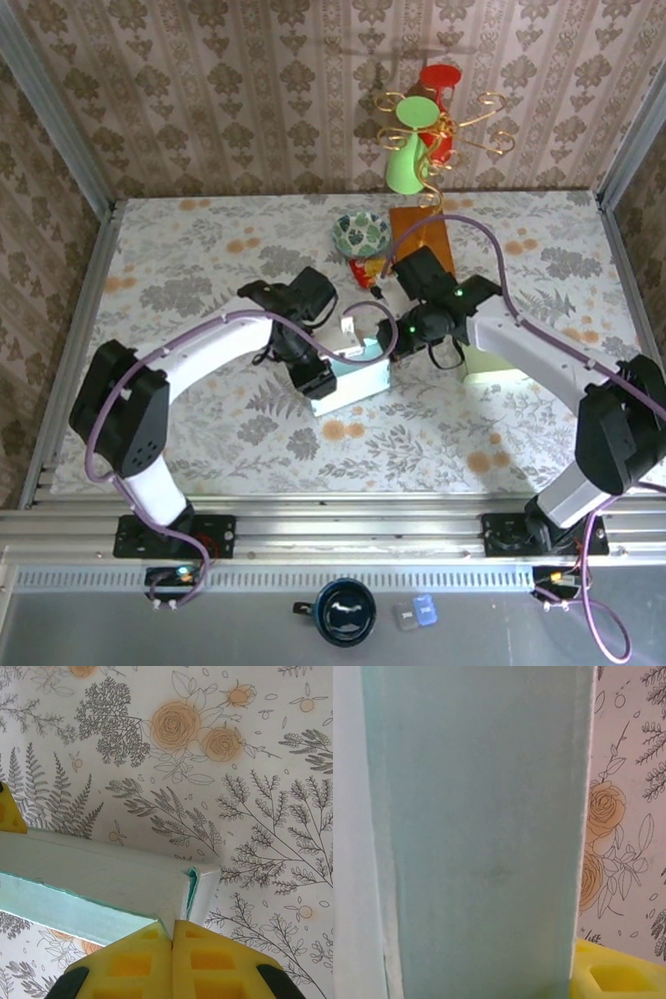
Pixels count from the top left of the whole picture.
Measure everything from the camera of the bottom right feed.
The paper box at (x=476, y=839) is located 5 cm from the end effector's fingertips.
